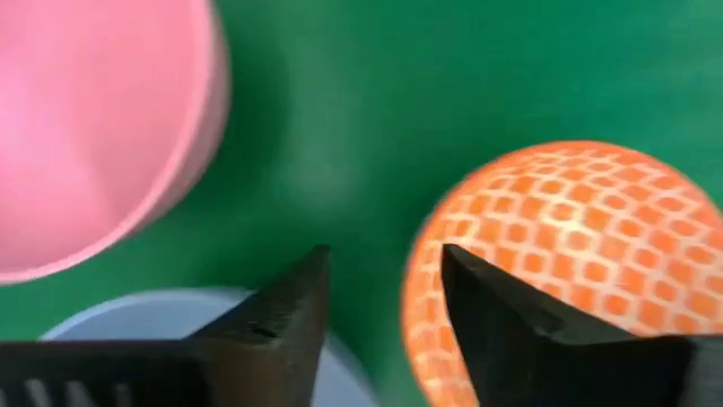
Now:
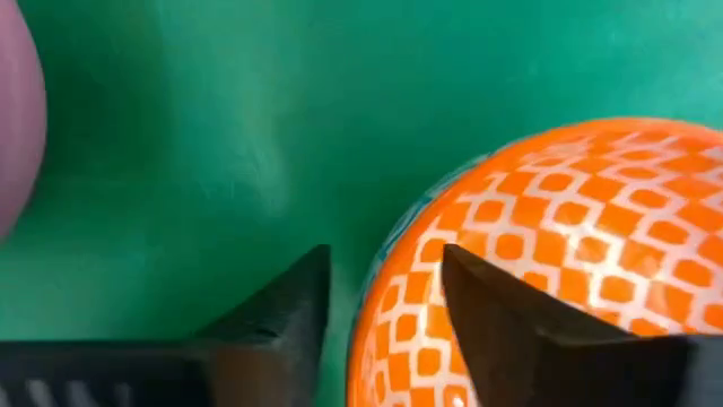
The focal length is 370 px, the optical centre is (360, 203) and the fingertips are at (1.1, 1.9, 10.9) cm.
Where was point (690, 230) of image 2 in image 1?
[646, 228]
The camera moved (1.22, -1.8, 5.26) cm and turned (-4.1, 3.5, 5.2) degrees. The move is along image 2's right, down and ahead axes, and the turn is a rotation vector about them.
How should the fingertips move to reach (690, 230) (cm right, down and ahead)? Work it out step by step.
Match in image 1: (646, 228)
Lens distortion: small
Without the rotation = (646, 228) rotated by (4.1, -3.5, -5.2) degrees = (611, 177)
Parallax in x = 611 - 690 = -79 px
Pixels from centre = 611 - 360 = 251 px
Depth = (focal length * move right - pixels from centre * move ahead) / parallax = (370 * 1.22 - 251 * 5.26) / (-79) = (451.4 - 1320.26) / (-79) = -868.86 / (-79) = 11.0 cm
Right of the camera: about 10.0 cm
Down from the camera: about 0.8 cm
From the fingertips = (right, down, depth) - fingertips = (10.0, 0.8, 11.0) - (1.1, 1.9, 10.9) = (8.9, -1.1, 0.1) cm
Between the fingers? no
